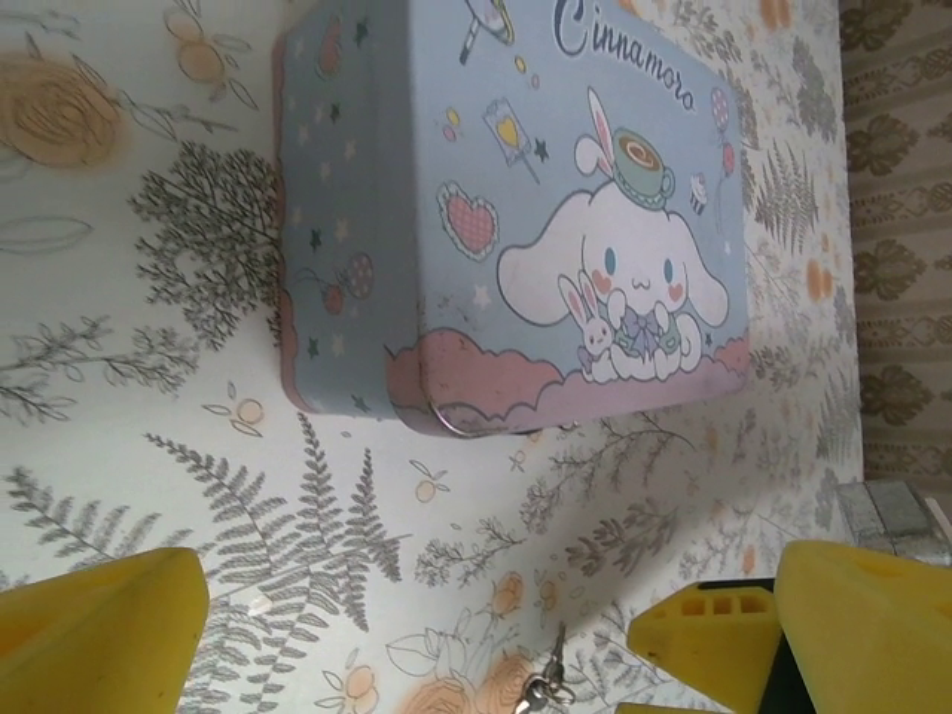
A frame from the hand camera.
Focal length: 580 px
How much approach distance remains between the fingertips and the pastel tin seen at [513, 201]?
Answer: Around 78 millimeters.
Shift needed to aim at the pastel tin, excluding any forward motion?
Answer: Right: 6 millimeters, then up: 44 millimeters.
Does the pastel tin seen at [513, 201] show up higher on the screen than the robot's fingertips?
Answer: Yes.
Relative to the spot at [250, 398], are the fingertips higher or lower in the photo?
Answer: Lower.
